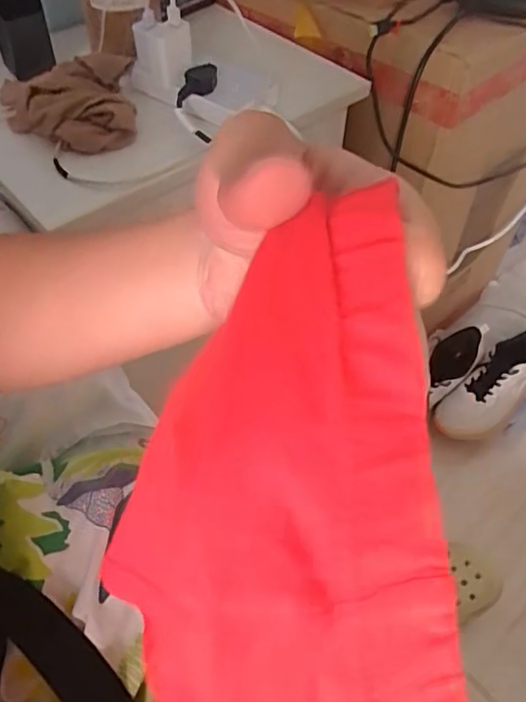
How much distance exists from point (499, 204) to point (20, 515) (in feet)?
2.877

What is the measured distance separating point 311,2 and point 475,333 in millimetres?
611

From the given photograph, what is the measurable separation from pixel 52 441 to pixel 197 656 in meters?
0.351

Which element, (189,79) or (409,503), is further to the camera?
(189,79)

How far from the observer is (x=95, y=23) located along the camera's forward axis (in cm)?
74.5

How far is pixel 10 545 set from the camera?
369mm

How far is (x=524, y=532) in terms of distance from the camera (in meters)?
1.017

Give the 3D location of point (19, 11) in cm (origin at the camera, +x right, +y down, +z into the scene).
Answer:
(-28.1, -39.0, 65.4)

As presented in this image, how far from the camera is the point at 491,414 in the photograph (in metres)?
1.055

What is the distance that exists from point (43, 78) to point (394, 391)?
653mm

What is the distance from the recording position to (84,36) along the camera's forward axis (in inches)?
31.52

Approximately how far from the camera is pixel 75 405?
21.35 inches

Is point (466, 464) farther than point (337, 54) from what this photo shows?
Yes

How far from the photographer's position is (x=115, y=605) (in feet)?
1.213

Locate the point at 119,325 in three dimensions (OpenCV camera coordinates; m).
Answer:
(-0.065, -0.011, 0.259)

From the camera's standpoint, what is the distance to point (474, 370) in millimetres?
1071

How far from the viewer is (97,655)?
0.348 meters

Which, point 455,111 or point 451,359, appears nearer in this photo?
point 455,111

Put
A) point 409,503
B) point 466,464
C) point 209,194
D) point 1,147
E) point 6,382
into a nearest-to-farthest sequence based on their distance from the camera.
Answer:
point 409,503 < point 209,194 < point 6,382 < point 1,147 < point 466,464

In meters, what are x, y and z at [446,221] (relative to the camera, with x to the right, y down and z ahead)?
(0.286, -0.202, 0.915)

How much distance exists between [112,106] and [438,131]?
1.321ft

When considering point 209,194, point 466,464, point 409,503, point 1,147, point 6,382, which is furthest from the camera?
point 466,464

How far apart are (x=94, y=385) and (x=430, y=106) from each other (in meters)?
0.520
